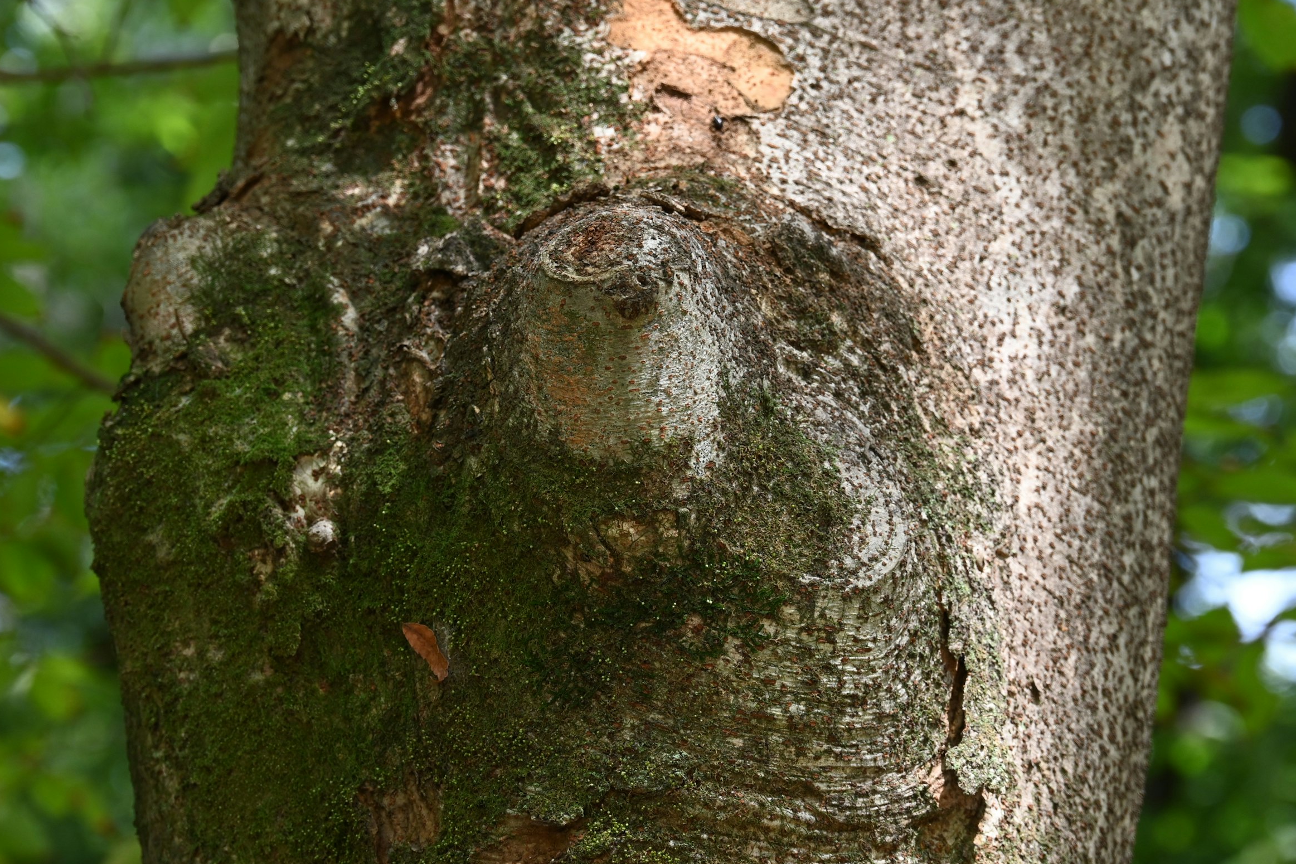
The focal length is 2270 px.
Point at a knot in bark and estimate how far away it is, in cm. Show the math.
Location: (621, 333)
Edges: (593, 204), (646, 450)
Apparent span = sqrt((646 - 593)**2 + (450 - 204)**2) = 252 px
Actual span ~ 9.0 cm
Depth = focal length * actual span / apparent span = 2270 * 9.0 / 252 = 81.1 cm
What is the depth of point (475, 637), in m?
0.84
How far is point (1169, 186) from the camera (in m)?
1.00
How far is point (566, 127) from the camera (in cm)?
93.5
